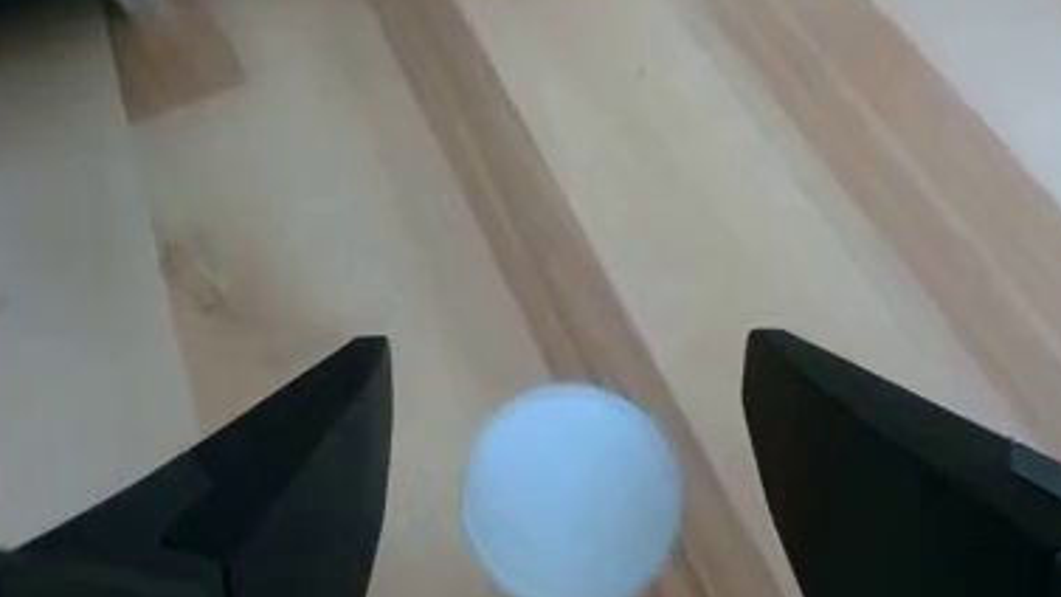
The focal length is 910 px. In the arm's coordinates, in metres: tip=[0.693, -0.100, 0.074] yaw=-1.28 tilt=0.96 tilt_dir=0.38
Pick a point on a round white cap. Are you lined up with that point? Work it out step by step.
Round white cap: at (572, 511)
Spot straight below the gripper: (564, 386)
Error right in the image ≈ 0.000 m
Error up in the image ≈ -0.015 m
Image right, in the arm's axes = (cos(yaw), sin(yaw)) = (cos(-1.28), sin(-1.28)) = (0.287, -0.958)
Image up, in the arm's axes = (-sin(yaw), cos(yaw)) = (0.958, 0.287)
Move = error right × image right + error up × image up = 0.000 × (0.287, -0.958) + (-0.015) × (0.958, 0.287) = (-0.014, -0.004) m
Target = tip + move = (0.693, -0.100) + (-0.014, -0.004) = (0.679, -0.104) m
Distance to move = √((-0.014)² + (-0.004)²) = 0.015 m
Lined up (within 0.02 m)? 0.015 < 0.02, so yes
